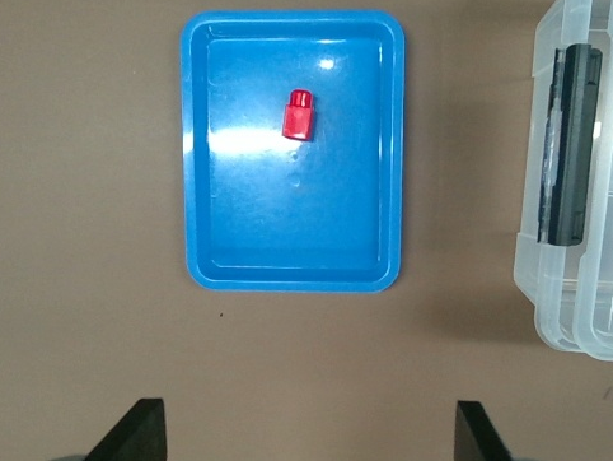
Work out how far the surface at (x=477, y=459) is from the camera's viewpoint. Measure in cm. 11.9cm
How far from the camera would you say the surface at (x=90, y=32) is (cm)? 63.2cm
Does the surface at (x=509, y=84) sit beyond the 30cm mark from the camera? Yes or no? Yes
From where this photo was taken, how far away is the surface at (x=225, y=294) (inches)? 25.7in
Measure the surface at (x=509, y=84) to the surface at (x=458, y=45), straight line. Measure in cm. 7.9cm
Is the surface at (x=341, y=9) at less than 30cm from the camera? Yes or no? No
